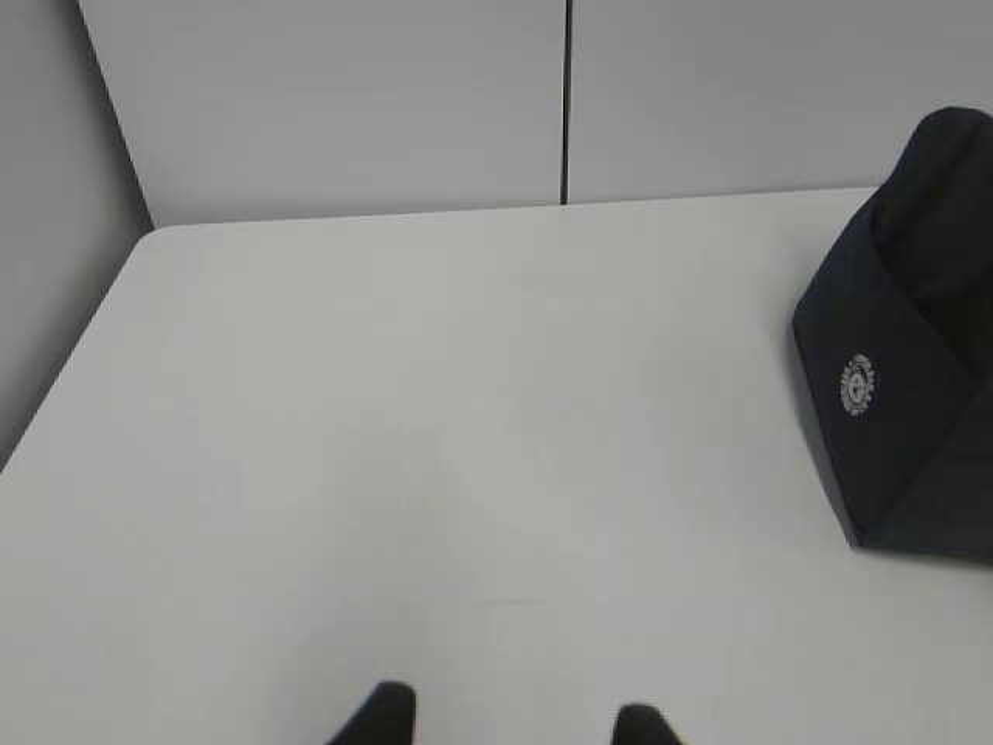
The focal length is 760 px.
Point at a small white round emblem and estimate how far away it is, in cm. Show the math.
Position in the image: (860, 376)
Opposite edges: (858, 354), (858, 416)
Size in the image = 416 − 354 = 62 px
Physical size ≈ 3.5 cm
Depth = focal length × physical size ÷ size in the image = 760 × 3.5 ÷ 62 = 42.9 cm
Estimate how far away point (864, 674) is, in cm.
35.9
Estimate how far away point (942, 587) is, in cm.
39.5
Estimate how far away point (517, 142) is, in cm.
67.4
